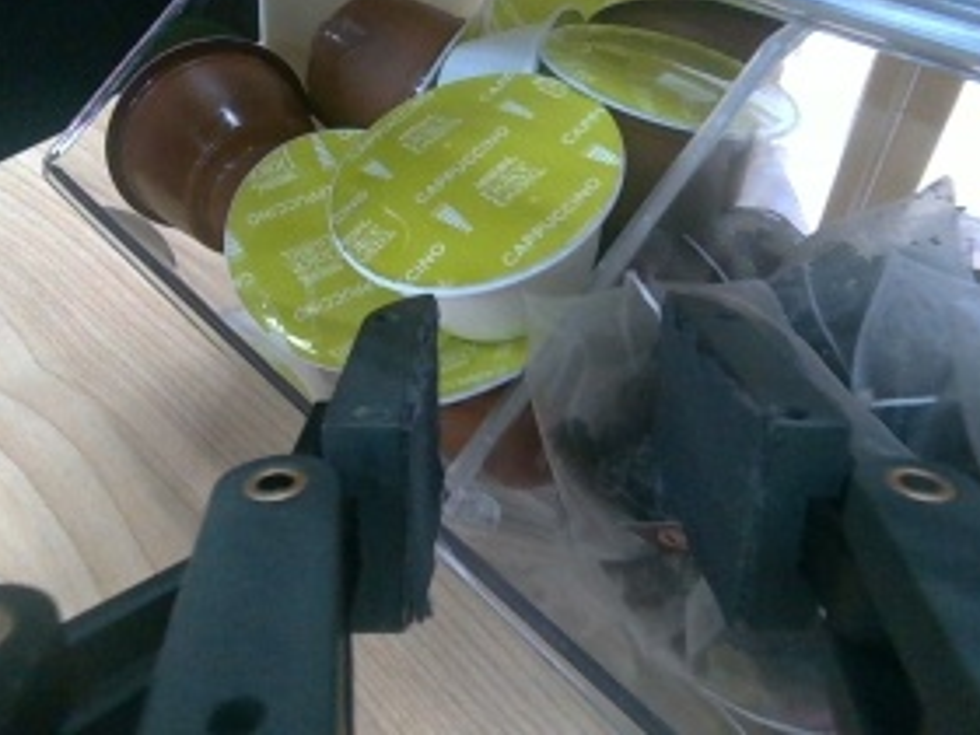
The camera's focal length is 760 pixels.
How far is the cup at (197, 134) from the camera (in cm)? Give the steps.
Physical size: about 5.0 cm
Edges: (137, 211), (265, 49)
Size in pixels = sqrt((265 - 137)^2 + (211 - 49)^2) = 206 px
Depth = focal length * physical size / size in pixels = 760 * 5.0 / 206 = 18.4 cm
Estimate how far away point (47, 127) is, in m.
0.936
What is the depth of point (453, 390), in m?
0.127
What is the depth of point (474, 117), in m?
0.142
